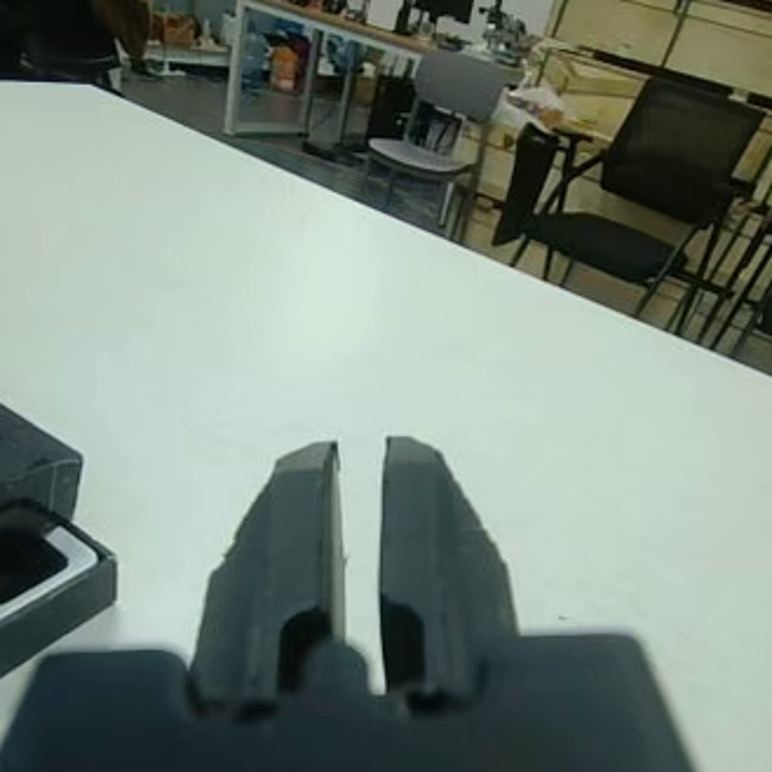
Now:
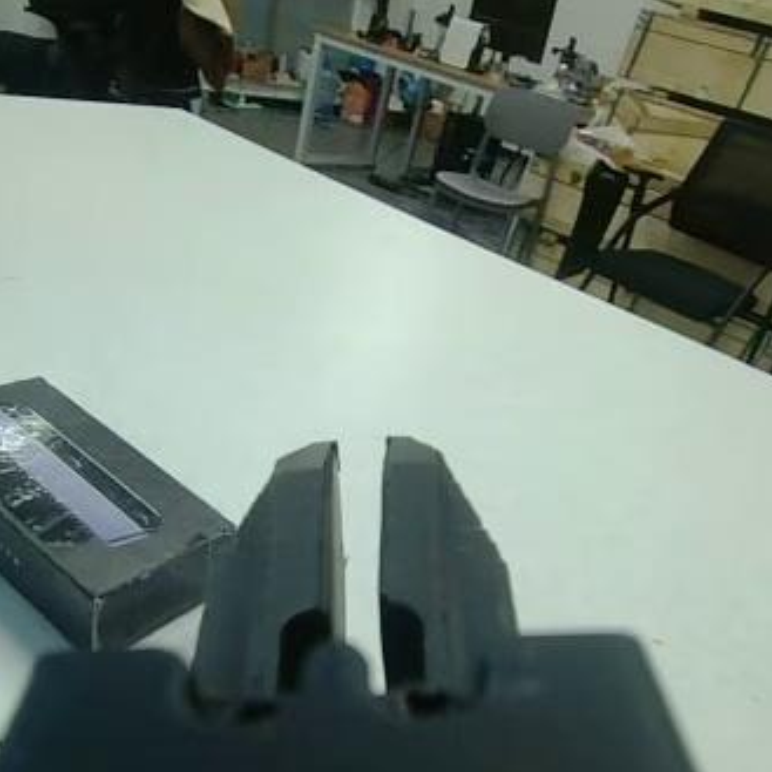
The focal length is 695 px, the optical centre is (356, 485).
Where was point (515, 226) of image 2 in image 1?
[451, 192]
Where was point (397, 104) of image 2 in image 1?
[327, 68]
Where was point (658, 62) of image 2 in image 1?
[583, 20]
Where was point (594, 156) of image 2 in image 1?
[524, 118]
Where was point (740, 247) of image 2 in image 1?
[669, 207]
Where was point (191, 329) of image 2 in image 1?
[116, 329]
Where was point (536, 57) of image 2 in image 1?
[464, 17]
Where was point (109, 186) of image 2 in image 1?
[21, 175]
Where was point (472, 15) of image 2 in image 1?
out of view
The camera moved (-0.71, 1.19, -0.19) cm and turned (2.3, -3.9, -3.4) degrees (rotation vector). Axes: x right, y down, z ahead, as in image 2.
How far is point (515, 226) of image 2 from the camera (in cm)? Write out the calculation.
In image 1: (451, 192)
Lens distortion: small
Corrected for the turn = (451, 192) rotated by (-2.3, 3.9, 3.4) degrees = (514, 228)
Parallax in y = 228 - 226 = 2 px, too small to triangulate
Estimated depth ≈ 261.8 cm
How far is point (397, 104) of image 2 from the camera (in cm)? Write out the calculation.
In image 1: (327, 68)
Lens distortion: small
Corrected for the turn = (327, 68) rotated by (-2.3, 3.9, 3.4) degrees = (398, 105)
Parallax in x = 398 - 397 = 1 px, too small to triangulate
Estimated depth ≈ 397.2 cm
